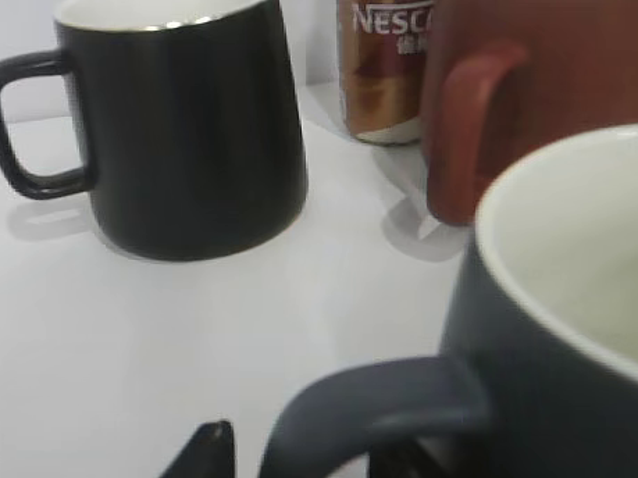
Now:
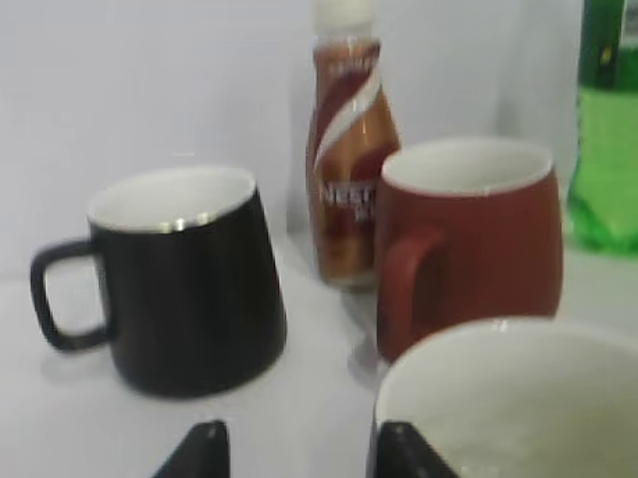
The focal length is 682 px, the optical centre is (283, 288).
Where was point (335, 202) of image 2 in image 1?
[374, 27]
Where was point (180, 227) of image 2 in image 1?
[174, 28]
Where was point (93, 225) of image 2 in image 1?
[62, 30]
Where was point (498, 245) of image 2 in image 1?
[596, 65]
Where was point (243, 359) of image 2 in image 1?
[255, 215]
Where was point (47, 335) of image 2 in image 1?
[10, 178]
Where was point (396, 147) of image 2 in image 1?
out of view
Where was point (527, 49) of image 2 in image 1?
out of view
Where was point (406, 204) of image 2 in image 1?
[476, 10]
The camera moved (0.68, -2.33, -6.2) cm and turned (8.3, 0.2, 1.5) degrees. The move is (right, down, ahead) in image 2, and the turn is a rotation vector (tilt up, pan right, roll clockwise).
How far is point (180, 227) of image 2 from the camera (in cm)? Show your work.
In image 1: (174, 28)
Lens distortion: small
Corrected for the turn = (174, 28) rotated by (-8.3, -0.2, -1.5) degrees = (171, 139)
Shift in y = 139 − 227 = -88 px
Pixels from centre = 139 − 288 = -149 px
Depth = (focal length × move down − pixels from centre × move ahead) ÷ shift = (682 × (-2.33) − (-149) × (-6.2)) ÷ (-88) = (-1589.06 − 923.8) ÷ (-88) = -2512.86 ÷ (-88) = 28.6 cm
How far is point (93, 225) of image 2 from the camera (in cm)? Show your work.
In image 1: (62, 30)
Lens distortion: small
Corrected for the turn = (62, 30) rotated by (-8.3, -0.2, -1.5) degrees = (64, 143)
Shift in y = 143 − 225 = -82 px
Pixels from centre = 143 − 288 = -145 px
Depth = (focal length × move down − pixels from centre × move ahead) ÷ shift = (682 × (-2.33) − (-145) × (-6.2)) ÷ (-82) = (-1589.06 − 899) ÷ (-82) = -2488.06 ÷ (-82) = 30.3 cm
